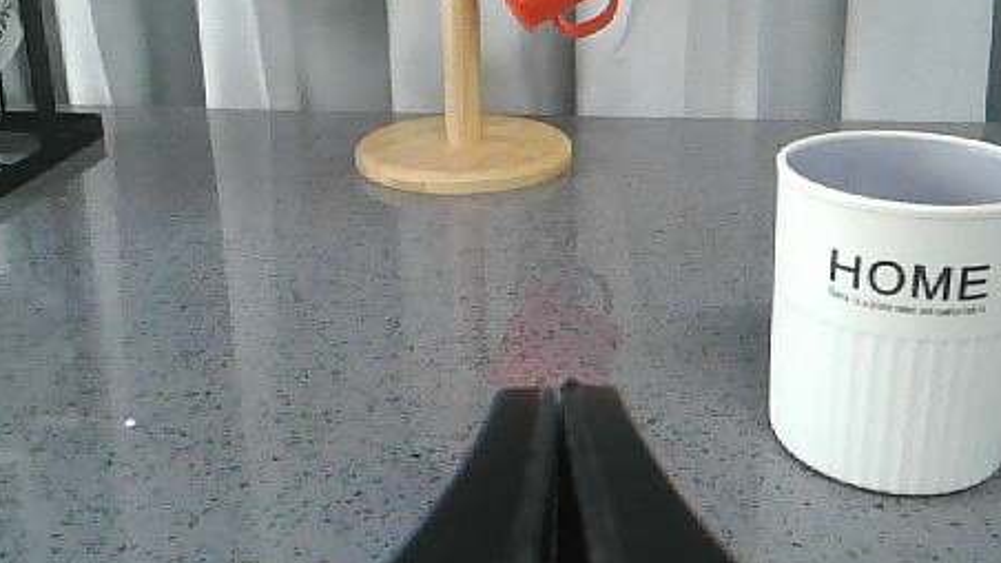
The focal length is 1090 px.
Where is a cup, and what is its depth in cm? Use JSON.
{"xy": [911, 233], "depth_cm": 30.8}
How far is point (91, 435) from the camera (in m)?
0.376
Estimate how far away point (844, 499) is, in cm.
33.9
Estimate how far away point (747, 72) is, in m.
0.751
